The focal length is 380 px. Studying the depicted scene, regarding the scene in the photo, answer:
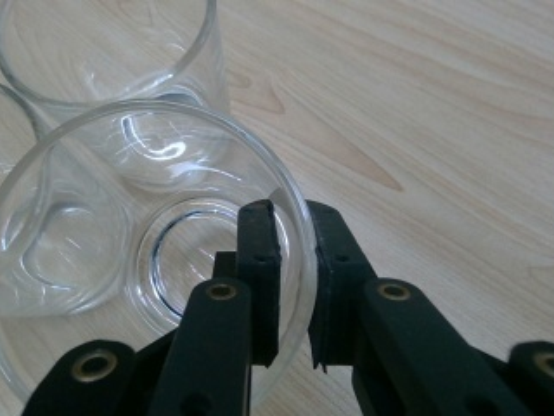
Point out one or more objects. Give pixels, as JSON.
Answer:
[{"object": "clear glass", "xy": [139, 260]}]

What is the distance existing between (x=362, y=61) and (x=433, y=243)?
0.104 metres

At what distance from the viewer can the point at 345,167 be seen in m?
0.189

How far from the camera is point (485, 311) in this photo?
0.167m

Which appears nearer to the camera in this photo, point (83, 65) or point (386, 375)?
point (386, 375)

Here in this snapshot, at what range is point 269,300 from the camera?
0.078 m

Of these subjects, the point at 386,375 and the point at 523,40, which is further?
the point at 523,40

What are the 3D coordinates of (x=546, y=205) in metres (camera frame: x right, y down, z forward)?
(0.124, -0.001, 0.181)

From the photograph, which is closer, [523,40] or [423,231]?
[423,231]

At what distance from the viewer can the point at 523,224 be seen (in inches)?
7.01

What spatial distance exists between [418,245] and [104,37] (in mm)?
212

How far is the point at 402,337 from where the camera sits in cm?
6.1

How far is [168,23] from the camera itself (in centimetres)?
22.1

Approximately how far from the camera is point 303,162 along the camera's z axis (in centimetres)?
19.1

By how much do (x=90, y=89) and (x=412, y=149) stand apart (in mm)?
180

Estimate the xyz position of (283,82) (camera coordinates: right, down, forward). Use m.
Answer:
(0.003, -0.069, 0.206)

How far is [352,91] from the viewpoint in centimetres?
20.3

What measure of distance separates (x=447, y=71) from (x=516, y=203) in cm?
7.7
